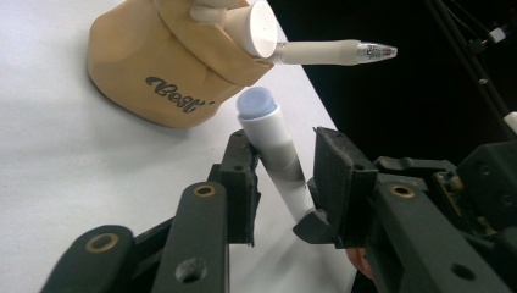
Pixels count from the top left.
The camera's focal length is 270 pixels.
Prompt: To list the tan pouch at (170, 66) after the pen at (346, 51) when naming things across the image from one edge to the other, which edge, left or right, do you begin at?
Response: right

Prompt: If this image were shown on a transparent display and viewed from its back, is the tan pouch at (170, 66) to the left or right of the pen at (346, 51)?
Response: right

